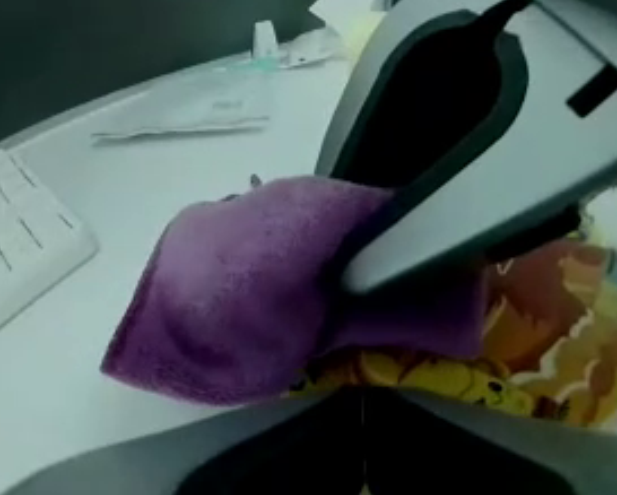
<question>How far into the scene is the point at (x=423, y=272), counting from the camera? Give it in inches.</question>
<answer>~4.1 inches</answer>
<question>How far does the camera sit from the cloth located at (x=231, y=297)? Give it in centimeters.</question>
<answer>~11.6 centimeters</answer>
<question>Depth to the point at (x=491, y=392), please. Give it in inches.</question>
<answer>~4.4 inches</answer>
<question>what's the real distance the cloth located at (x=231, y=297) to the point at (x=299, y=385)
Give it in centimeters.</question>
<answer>~4.2 centimeters</answer>
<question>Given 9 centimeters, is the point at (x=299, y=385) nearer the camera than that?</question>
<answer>no</answer>
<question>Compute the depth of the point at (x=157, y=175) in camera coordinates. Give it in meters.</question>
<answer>~0.247 meters</answer>
